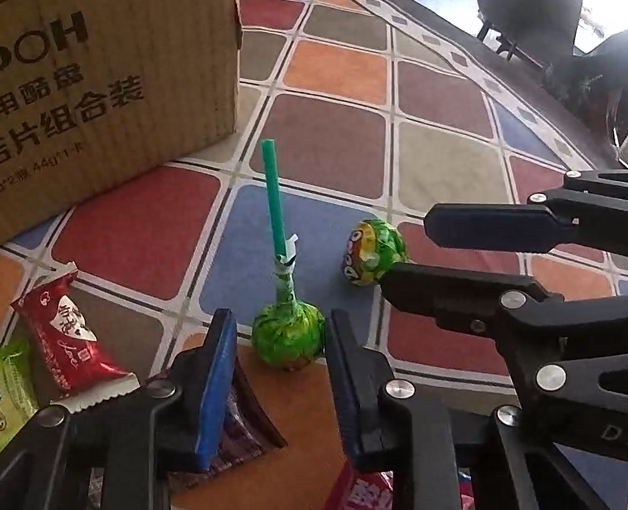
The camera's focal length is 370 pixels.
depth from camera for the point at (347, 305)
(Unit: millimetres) 149 millimetres
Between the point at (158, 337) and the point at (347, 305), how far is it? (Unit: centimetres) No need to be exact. 8 centimetres
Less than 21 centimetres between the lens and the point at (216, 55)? yes
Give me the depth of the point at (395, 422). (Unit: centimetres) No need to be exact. 7 centimetres
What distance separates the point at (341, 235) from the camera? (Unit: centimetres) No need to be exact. 17 centimetres
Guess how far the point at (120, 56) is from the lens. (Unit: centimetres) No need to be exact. 11 centimetres
